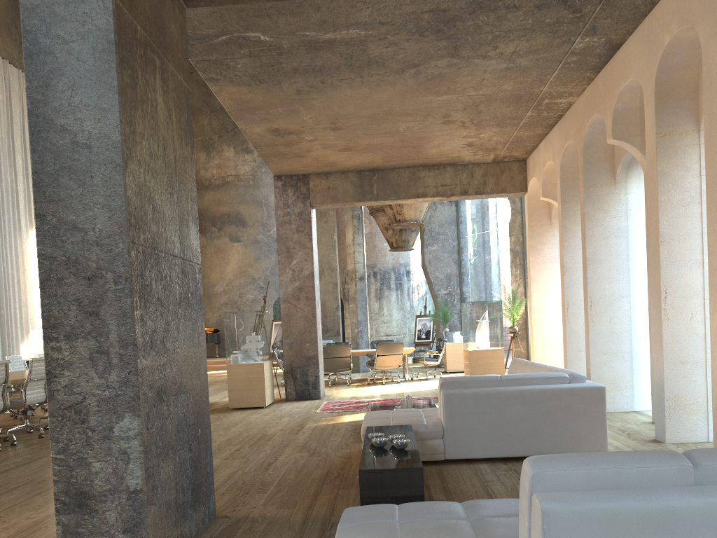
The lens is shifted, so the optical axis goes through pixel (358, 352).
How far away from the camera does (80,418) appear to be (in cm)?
290

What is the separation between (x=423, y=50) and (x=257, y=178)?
62.7 feet

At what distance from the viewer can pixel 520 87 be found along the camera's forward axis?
23.2ft

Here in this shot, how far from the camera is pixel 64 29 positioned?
2.83 meters

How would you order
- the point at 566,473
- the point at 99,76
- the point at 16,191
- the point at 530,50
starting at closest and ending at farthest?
the point at 566,473
the point at 99,76
the point at 530,50
the point at 16,191

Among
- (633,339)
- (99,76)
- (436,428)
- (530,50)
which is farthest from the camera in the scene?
(633,339)

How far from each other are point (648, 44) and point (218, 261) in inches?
799

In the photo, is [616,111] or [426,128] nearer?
[616,111]

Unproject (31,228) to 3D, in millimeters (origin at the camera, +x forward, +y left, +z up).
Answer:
(16922, 9002, 3415)

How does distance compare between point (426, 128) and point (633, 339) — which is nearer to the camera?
point (426, 128)

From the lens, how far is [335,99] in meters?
7.16

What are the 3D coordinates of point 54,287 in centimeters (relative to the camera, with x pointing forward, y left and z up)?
(288, 142, 30)

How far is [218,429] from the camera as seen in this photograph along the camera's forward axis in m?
7.81

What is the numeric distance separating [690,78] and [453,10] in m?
2.18

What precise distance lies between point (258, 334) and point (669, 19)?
50.6 m

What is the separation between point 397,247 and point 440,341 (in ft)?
22.1

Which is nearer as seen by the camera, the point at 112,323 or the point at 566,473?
the point at 566,473

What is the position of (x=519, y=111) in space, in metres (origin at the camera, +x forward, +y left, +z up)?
(7.86, -2.06, 3.08)

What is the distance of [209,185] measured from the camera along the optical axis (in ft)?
79.0

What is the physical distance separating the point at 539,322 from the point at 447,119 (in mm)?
3976

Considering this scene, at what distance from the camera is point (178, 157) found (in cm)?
361

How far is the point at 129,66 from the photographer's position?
2959mm

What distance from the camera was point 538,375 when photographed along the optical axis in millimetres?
5243
